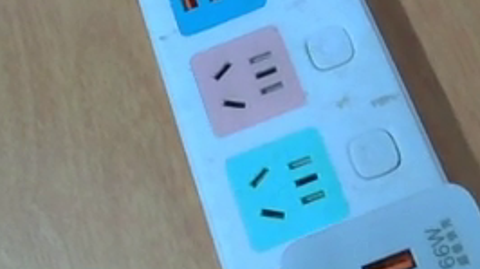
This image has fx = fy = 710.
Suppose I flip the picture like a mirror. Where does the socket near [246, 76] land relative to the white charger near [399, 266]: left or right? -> right
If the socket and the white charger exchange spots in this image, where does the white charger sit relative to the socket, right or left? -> left
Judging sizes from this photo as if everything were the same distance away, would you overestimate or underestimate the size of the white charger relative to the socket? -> overestimate
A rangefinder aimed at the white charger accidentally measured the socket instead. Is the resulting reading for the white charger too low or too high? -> too high
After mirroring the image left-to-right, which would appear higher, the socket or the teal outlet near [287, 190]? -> the socket
